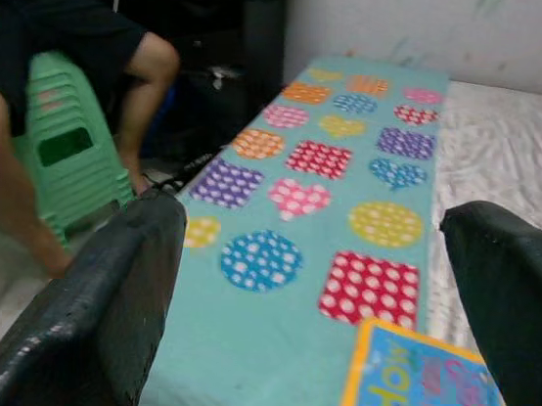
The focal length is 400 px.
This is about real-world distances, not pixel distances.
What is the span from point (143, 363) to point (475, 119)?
120.9 centimetres

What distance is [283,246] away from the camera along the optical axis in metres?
0.658

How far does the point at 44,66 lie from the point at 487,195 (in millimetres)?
1052

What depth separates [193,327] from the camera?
525mm

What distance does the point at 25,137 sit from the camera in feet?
3.255

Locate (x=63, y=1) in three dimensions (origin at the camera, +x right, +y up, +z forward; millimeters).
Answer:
(-512, 497, 1000)

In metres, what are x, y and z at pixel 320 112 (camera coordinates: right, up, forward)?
(0.136, 0.247, 1.084)

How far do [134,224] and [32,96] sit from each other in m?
1.089

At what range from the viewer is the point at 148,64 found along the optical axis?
3.748ft

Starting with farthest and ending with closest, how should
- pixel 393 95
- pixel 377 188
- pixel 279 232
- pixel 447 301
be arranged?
pixel 393 95 > pixel 377 188 > pixel 279 232 > pixel 447 301

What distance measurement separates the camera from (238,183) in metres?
0.802

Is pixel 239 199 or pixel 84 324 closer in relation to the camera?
pixel 84 324

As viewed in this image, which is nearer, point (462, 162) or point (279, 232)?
point (279, 232)

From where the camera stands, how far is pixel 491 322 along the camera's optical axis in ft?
0.267

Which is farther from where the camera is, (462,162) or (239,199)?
(462,162)

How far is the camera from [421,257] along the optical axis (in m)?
0.645

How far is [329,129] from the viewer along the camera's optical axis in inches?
39.69

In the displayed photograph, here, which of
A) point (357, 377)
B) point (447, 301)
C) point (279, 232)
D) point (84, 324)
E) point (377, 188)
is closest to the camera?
point (84, 324)

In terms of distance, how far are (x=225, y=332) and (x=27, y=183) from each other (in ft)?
2.104

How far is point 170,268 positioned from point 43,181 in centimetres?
110.8

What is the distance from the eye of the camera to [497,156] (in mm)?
932

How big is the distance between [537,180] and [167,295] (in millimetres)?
970

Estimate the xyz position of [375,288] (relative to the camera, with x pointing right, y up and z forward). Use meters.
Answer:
(0.155, -0.126, 0.589)
